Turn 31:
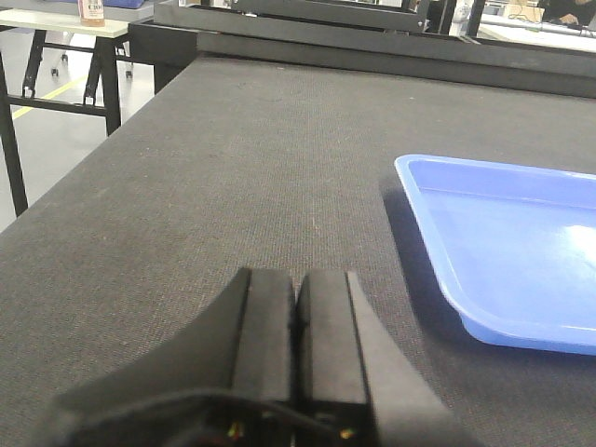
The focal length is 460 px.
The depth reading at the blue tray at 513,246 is 40.1 cm.
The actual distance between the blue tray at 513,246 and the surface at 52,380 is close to 36.0 cm.
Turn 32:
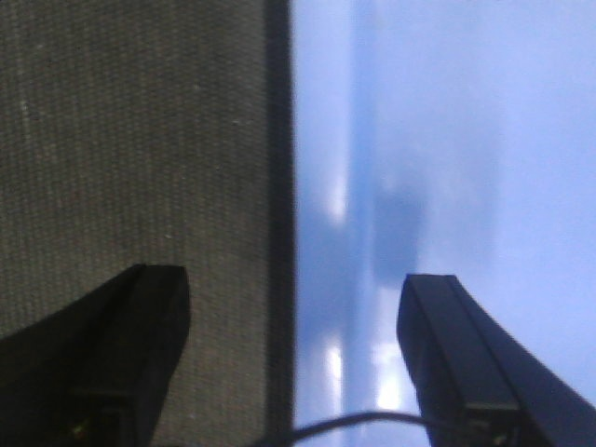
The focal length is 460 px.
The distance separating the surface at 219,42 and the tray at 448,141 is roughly 8.0 cm.
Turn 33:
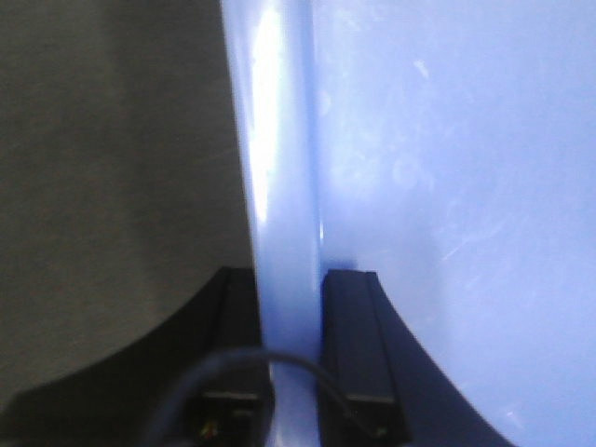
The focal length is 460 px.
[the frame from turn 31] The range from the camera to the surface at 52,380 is 24.0 cm.
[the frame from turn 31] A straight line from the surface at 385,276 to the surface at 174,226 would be 17.2 cm long.
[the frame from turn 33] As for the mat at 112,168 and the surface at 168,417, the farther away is the mat at 112,168.
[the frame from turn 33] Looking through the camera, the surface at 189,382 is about 6.8 cm away.
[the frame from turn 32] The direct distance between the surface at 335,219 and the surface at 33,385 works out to 10.5 cm.
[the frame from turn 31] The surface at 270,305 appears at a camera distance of 9.3 cm.
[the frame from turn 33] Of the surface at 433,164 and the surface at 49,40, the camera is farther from the surface at 49,40.
